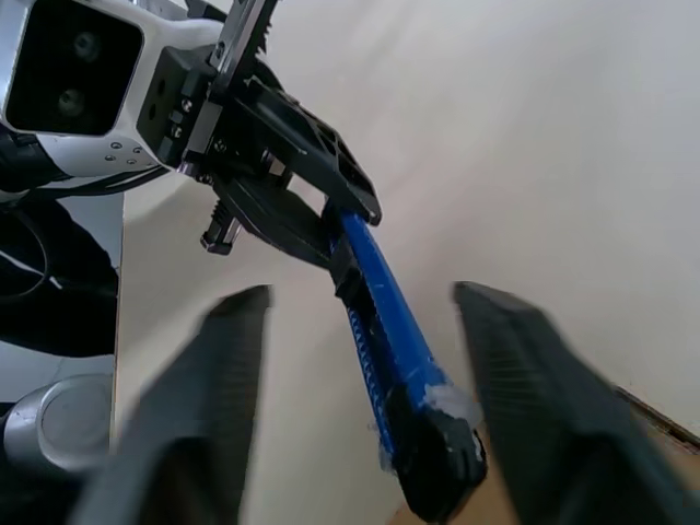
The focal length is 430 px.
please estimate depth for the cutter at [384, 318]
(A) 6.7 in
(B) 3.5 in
(B)
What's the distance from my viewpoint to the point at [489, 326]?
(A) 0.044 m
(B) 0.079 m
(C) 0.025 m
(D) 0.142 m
(B)
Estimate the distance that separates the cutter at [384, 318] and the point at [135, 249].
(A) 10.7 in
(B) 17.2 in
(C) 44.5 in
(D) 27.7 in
(A)
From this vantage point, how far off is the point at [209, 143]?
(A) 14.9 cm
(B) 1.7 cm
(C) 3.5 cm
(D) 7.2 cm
(A)
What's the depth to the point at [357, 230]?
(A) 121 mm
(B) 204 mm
(A)
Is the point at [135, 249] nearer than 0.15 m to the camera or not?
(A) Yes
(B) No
(B)
